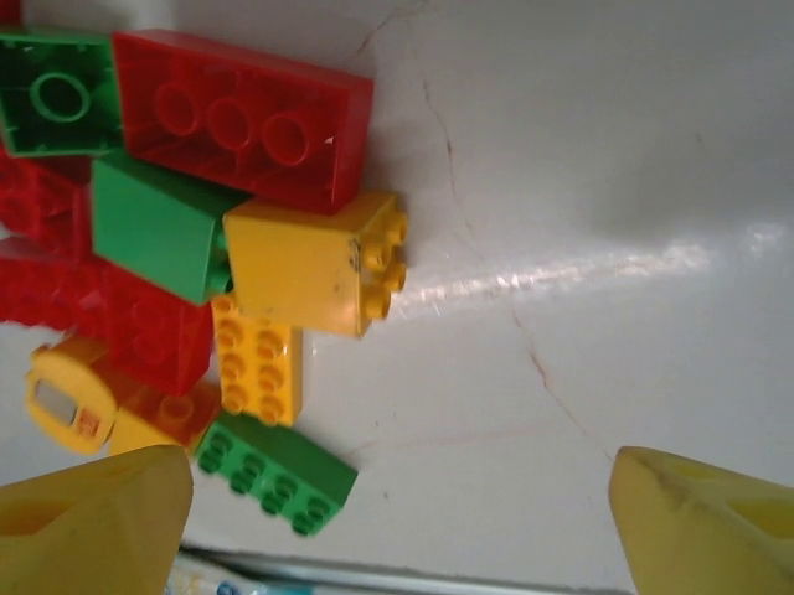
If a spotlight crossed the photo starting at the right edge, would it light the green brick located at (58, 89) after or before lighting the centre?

after

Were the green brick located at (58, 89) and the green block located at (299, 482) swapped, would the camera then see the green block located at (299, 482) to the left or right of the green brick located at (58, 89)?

left

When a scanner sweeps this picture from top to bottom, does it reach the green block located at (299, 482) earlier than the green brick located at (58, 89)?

no

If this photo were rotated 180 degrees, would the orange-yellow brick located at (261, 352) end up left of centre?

no

